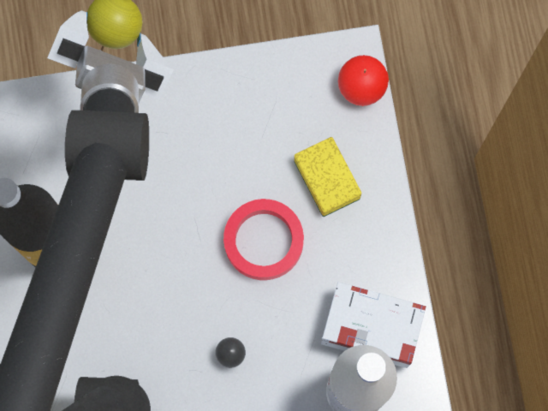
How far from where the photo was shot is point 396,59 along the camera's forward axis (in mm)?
2614

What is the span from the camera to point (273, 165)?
5.397 ft

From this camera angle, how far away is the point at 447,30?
8.625ft

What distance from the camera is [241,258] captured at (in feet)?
5.218

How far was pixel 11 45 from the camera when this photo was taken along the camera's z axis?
8.624 ft

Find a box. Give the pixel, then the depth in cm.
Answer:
(373,323), 153.1 cm

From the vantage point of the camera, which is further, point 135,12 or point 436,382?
point 436,382

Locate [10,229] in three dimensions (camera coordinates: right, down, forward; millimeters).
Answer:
(-308, 28, 1408)

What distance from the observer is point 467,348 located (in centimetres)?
246.4

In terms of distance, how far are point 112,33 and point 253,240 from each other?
0.393 meters

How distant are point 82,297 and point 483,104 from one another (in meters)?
1.714

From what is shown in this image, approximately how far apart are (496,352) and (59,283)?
161.0cm

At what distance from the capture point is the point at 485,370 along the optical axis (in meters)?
2.453

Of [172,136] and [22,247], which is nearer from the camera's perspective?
[22,247]

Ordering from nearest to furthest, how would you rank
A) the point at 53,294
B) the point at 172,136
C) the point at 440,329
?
1. the point at 53,294
2. the point at 172,136
3. the point at 440,329

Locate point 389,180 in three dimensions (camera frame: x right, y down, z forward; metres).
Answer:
(0.157, -0.034, 1.639)

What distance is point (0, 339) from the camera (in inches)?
62.66

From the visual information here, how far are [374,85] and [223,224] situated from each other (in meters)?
0.277
